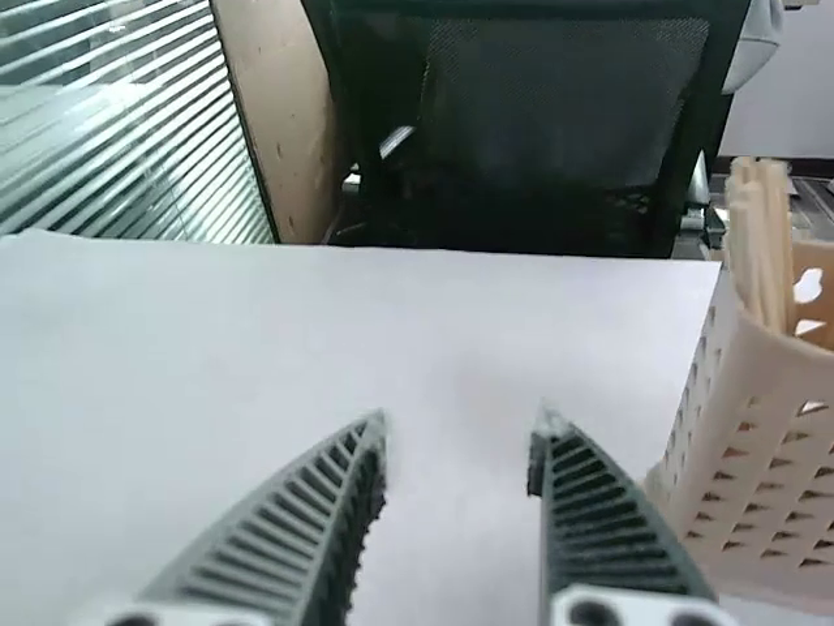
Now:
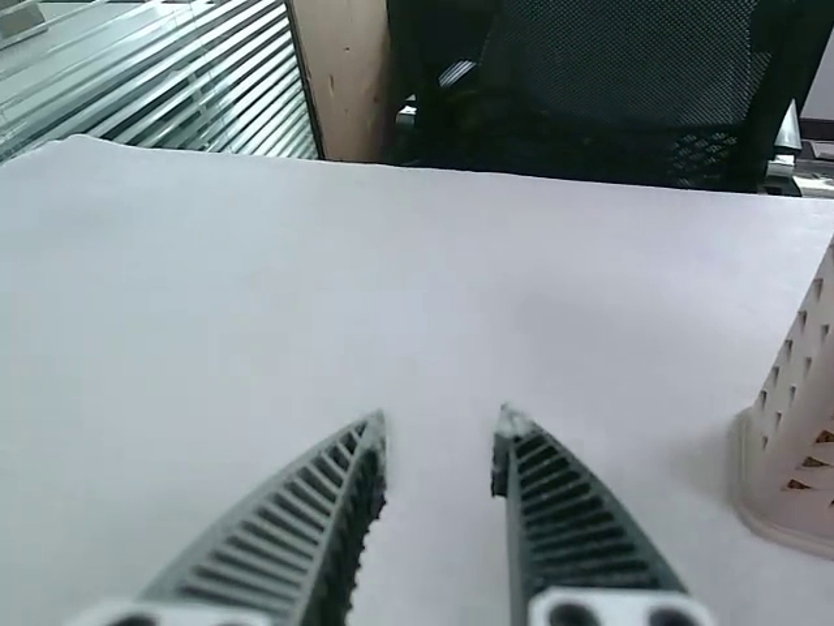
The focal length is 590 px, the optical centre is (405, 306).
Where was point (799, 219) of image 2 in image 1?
[700, 283]
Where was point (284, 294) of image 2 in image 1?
[245, 379]
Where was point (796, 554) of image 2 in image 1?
hidden
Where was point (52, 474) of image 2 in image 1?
[36, 573]
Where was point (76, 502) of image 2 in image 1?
[60, 599]
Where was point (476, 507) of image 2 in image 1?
[428, 575]
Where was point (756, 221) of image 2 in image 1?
[663, 286]
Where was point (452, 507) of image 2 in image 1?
[407, 577]
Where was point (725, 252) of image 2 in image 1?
[636, 317]
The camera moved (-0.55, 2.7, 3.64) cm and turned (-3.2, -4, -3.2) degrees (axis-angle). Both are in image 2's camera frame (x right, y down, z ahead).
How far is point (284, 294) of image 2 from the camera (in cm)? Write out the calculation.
Same point in image 1: (245, 379)
Lens distortion: small
With the camera's turn undone = (245, 379) rotated by (3.2, 4, 3.2) degrees = (286, 337)
Parallax in y = 337 − 294 = 43 px
Pixels from centre = 337 − 306 = 31 px
Depth = (focal length × move down − pixels from centre × move ahead) / parallax = (590 × 2.7 − 31 × 3.64) / 43 = (1593 − 112.84) / 43 = 1480.16 / 43 = 34.4 cm
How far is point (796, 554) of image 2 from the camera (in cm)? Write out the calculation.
Same point in image 1: hidden, so can't triangulate
Depth ≈ 22.8 cm
